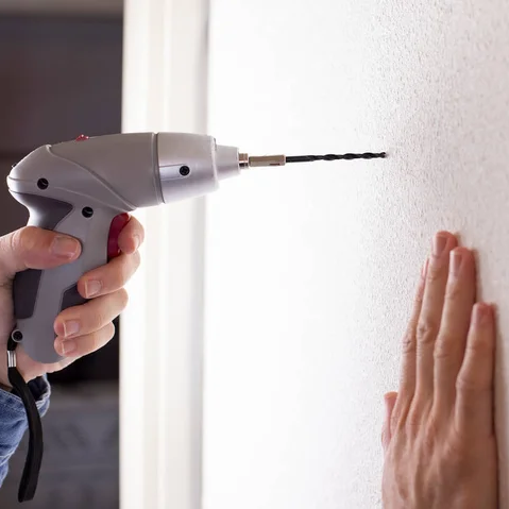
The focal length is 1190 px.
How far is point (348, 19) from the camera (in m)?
0.75
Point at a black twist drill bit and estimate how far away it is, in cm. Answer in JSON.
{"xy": [335, 157], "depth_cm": 71.0}
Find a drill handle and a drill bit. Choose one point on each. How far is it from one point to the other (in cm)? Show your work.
Drill handle: pixel (62, 278), depth ~ 79.7 cm
Drill bit: pixel (302, 158), depth ~ 72.6 cm
Offset across the image ~ 17.7 cm
Depth offset = 79.7 - 72.6 = 7.1 cm
Straight-line distance = sqrt(offset across the image**2 + depth offset**2) = sqrt(17.7**2 + 7.1**2) = 19.1 cm
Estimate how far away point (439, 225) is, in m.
0.63
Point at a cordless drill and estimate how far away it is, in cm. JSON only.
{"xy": [103, 197], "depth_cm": 76.2}
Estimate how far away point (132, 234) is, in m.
0.82
